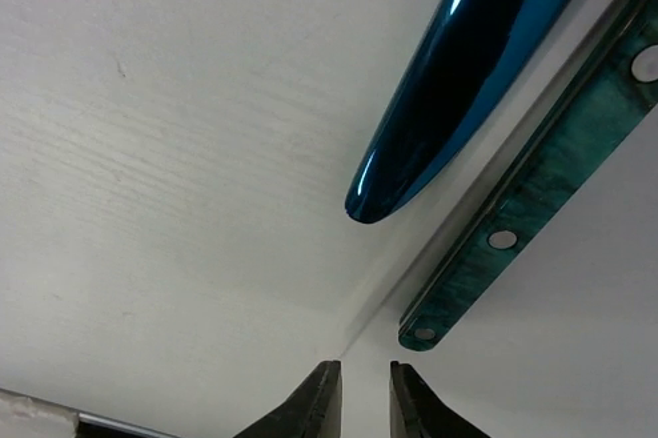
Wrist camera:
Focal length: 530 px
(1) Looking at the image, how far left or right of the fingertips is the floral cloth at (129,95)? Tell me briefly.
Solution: I can't find the floral cloth in this picture.
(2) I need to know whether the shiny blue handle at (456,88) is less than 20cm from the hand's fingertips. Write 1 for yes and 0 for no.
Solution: 1
